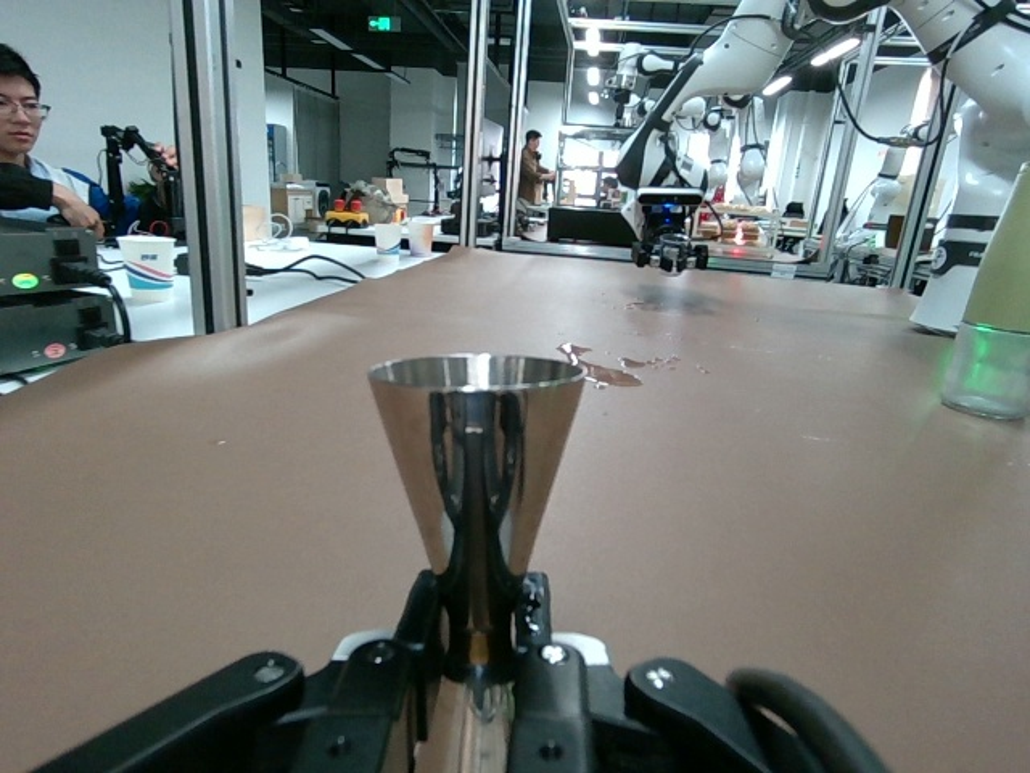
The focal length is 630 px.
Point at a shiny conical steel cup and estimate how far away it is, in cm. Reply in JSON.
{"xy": [477, 425], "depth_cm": 11.1}
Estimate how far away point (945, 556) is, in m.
0.34
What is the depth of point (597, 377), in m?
0.63
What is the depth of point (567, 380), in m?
0.12
